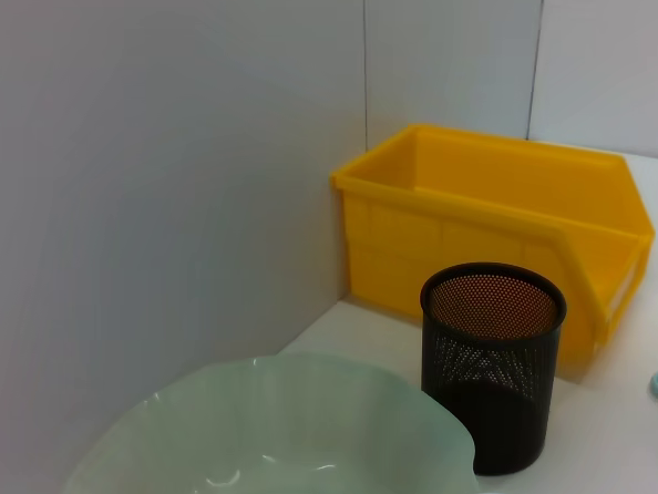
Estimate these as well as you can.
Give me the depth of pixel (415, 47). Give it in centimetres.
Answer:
59.2 cm
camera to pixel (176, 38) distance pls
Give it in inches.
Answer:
14.3 in
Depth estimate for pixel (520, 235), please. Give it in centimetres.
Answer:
45.6 cm
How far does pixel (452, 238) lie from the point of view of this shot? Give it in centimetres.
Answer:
49.1 cm
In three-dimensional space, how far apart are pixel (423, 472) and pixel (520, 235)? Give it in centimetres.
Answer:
17.5 cm
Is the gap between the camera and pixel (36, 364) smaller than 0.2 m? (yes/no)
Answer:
No
